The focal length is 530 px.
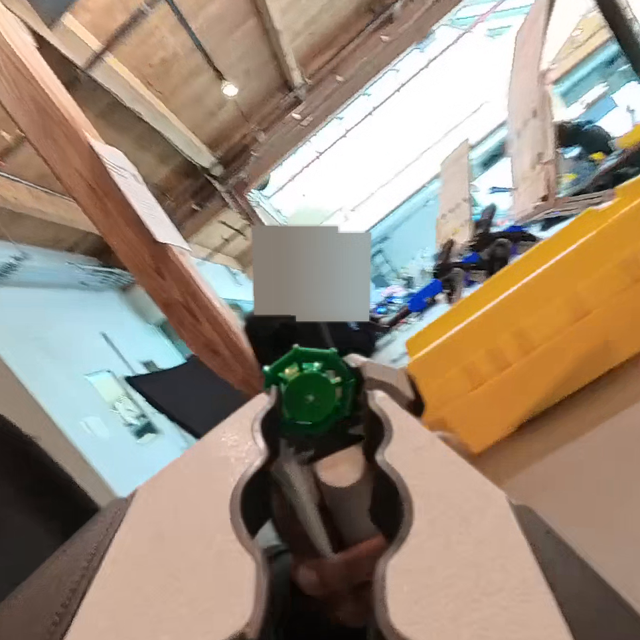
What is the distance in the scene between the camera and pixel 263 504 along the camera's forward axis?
0.332ft

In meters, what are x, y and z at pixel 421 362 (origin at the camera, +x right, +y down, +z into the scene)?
(0.084, 0.041, 0.440)

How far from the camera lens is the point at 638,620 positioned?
0.065 m

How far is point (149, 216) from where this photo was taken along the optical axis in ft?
6.634

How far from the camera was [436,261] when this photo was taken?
4.751ft

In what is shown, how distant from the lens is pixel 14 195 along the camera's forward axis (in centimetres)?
431.6

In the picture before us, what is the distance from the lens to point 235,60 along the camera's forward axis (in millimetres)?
5401

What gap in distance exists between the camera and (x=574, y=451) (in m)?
0.344

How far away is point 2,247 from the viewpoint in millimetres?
4638

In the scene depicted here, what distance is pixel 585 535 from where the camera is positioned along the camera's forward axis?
25.1 cm

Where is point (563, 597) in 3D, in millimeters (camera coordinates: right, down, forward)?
(35, 40, 68)

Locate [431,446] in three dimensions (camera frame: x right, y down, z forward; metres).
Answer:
(0.023, 0.027, 0.105)
